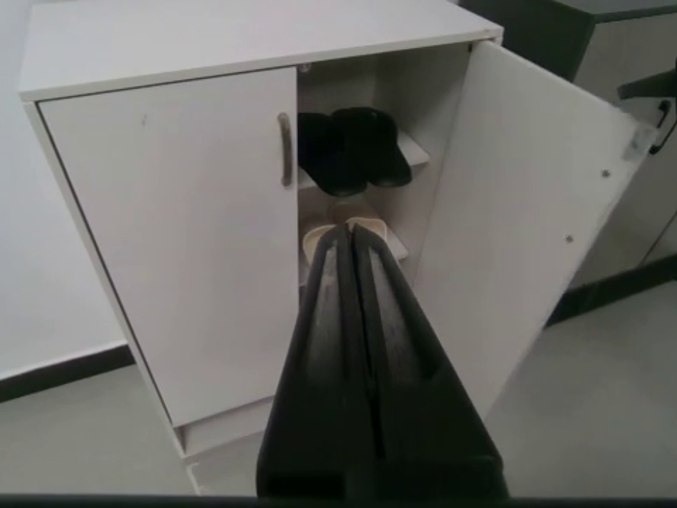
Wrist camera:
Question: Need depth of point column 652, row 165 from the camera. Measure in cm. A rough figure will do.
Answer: Approx. 93cm.

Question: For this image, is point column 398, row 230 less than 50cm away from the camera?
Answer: No.

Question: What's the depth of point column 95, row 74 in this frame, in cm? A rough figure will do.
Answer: Approx. 42cm.

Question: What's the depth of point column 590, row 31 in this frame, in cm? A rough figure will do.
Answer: Approx. 65cm.

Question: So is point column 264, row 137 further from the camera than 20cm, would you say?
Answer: Yes.

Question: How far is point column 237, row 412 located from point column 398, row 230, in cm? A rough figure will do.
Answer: Approx. 53cm.

